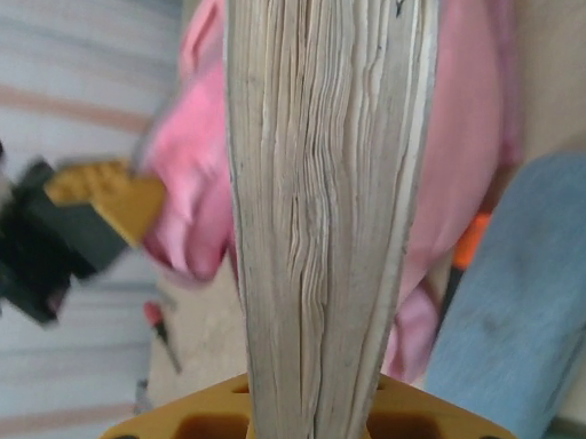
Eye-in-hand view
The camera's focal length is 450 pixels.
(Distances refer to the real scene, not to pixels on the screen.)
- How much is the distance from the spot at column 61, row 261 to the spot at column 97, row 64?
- 59.4 cm
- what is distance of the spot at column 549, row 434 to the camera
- 21.9 cm
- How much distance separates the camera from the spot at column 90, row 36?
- 76.0 cm
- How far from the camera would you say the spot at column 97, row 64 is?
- 76.7 cm
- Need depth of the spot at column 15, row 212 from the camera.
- 26.1 cm
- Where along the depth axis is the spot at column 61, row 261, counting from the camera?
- 28.2 cm
